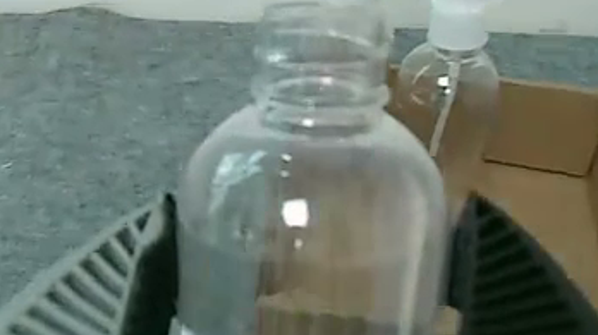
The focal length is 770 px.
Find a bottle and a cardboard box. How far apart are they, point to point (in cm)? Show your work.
Bottle: at (311, 232), depth ≈ 11.4 cm
Cardboard box: at (564, 172), depth ≈ 41.3 cm
Gap across the image ≈ 15.5 cm
Depth gap = 41.3 - 11.4 = 29.9 cm
Total distance = sqrt(gap across the image^2 + depth gap^2) = sqrt(15.5^2 + 29.9^2) = 33.7 cm
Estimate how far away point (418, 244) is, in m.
0.117
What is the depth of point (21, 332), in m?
0.096
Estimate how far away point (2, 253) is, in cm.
35.1
